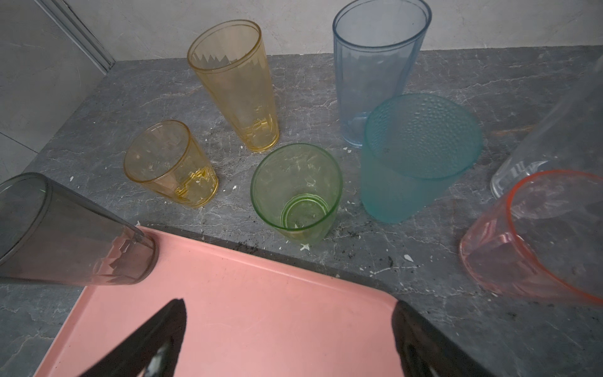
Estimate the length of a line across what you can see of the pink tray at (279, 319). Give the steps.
Physical size ≈ 37.5 cm
Edge pixels: (76, 302), (396, 302)
Size in the image = 396 - 76 = 320 px
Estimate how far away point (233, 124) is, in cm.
28.1
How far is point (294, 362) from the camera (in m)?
0.203
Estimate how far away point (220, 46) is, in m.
0.252
